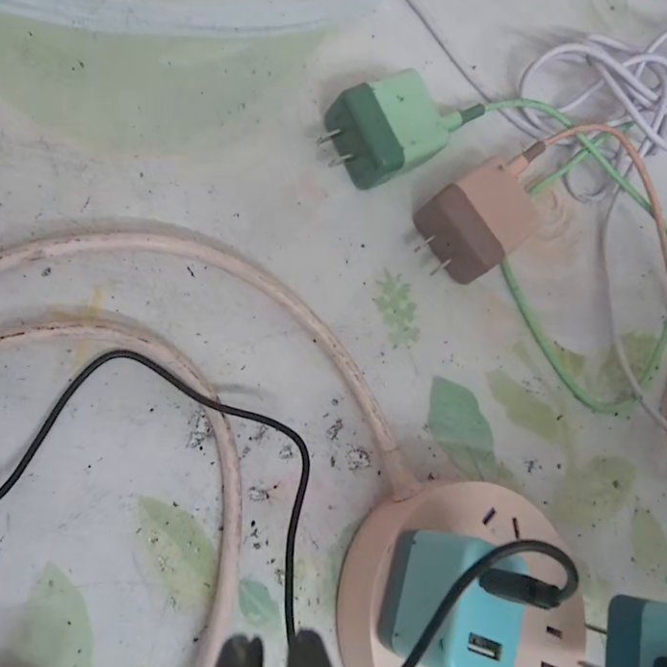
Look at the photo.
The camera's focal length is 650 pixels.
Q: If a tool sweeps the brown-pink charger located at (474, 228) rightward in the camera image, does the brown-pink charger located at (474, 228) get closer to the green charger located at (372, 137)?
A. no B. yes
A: A.
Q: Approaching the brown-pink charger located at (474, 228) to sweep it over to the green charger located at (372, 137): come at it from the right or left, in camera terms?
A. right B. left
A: A.
